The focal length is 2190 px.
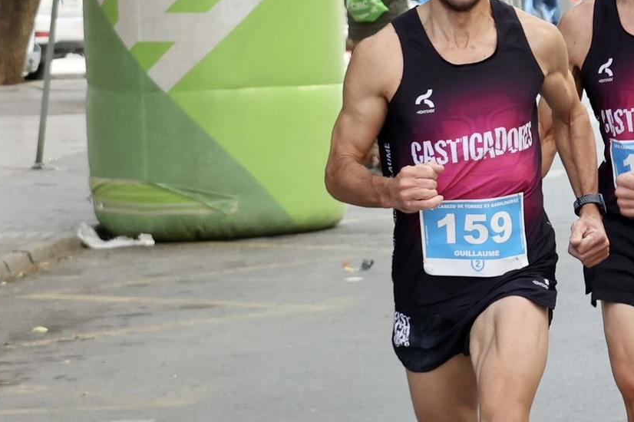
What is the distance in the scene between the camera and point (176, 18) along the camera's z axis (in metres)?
13.9

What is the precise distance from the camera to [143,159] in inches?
555

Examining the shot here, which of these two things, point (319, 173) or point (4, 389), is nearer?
point (4, 389)

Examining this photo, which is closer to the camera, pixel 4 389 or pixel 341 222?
pixel 4 389

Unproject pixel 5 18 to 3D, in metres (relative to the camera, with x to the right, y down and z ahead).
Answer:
(-3.80, -2.36, 27.00)

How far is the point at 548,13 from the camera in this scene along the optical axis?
27777mm

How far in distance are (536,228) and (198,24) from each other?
28.2 ft

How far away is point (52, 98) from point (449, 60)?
794 inches

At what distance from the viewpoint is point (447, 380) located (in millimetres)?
5416

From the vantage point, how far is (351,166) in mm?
5445

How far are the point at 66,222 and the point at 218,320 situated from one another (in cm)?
410

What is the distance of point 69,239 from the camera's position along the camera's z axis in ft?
47.6

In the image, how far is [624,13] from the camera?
5781 mm

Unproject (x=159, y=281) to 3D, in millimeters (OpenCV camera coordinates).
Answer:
(-919, 414, 12783)

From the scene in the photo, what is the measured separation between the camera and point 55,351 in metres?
10.7

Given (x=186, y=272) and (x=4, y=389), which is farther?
(x=186, y=272)

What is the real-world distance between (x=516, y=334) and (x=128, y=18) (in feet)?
29.8

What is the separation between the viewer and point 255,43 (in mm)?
13961

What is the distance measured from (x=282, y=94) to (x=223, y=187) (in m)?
0.70

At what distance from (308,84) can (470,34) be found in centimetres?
882

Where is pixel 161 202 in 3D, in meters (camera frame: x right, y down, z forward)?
(-1.00, -0.05, 14.19)
